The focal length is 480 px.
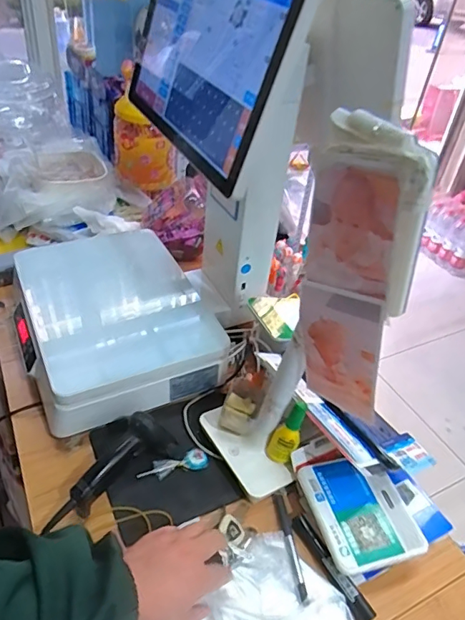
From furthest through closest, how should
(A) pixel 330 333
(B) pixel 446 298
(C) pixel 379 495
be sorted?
(B) pixel 446 298 > (C) pixel 379 495 > (A) pixel 330 333

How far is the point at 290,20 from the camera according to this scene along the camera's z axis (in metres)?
0.460

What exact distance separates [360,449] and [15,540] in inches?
15.73

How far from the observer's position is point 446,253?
2.717 meters

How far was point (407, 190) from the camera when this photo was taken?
415 millimetres

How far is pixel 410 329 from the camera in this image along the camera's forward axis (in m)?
2.346

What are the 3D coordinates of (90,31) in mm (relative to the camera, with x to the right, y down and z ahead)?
(-513, -1006, 1729)

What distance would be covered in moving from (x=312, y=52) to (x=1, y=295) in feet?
2.249

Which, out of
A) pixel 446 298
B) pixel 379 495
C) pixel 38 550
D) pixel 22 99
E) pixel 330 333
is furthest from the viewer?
pixel 446 298

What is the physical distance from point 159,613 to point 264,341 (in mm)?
437

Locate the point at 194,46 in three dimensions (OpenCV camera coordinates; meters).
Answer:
(-0.050, -0.344, 0.625)

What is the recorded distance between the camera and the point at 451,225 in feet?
8.694

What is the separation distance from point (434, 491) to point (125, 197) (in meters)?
1.441

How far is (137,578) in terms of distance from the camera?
43.8cm

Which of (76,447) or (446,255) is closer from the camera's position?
(76,447)

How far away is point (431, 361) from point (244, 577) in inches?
73.62

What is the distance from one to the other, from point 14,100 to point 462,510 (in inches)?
69.60

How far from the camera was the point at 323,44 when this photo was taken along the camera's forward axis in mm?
619

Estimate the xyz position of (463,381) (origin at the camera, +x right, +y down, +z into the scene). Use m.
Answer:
(1.021, 0.314, 2.114)

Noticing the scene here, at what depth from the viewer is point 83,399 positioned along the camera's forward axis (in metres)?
0.635

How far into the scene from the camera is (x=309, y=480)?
2.044 ft

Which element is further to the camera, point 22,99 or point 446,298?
point 446,298

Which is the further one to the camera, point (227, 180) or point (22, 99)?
point (22, 99)
